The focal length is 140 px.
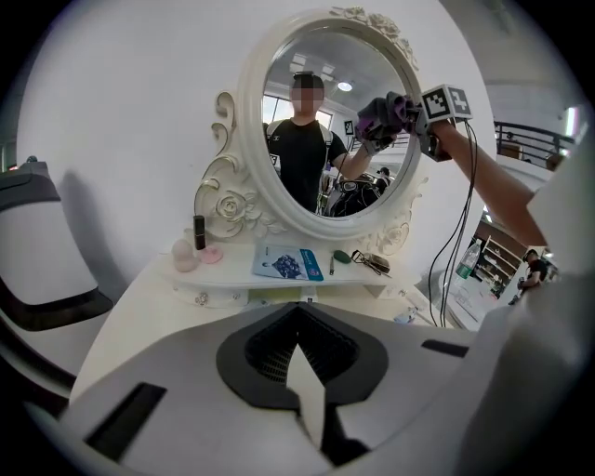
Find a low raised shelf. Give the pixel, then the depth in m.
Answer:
[232,272], 0.244 m

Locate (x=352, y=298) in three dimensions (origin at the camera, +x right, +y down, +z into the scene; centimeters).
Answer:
(16.5, 18.3, 37.6)

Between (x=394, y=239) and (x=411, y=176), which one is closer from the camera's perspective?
(x=411, y=176)

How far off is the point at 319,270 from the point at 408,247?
0.428 m

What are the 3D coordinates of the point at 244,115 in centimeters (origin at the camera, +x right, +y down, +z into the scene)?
(-9.7, -22.4, 20.3)

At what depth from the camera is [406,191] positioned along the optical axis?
0.352m

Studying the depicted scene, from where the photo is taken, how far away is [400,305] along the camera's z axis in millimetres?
380

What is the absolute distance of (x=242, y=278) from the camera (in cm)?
23.9

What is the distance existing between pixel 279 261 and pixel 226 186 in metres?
0.197

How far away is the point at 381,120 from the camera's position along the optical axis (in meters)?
0.252

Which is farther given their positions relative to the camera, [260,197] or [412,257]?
[412,257]

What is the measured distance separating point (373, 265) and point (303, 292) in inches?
8.65

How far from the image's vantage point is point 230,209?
10.56 inches

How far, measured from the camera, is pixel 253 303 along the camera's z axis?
0.290 metres

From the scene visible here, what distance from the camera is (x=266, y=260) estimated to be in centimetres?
29.7

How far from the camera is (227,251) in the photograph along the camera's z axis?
0.291 m

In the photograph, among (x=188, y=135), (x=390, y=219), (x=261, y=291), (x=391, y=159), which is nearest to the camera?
(x=188, y=135)

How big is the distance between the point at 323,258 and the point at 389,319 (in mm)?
268
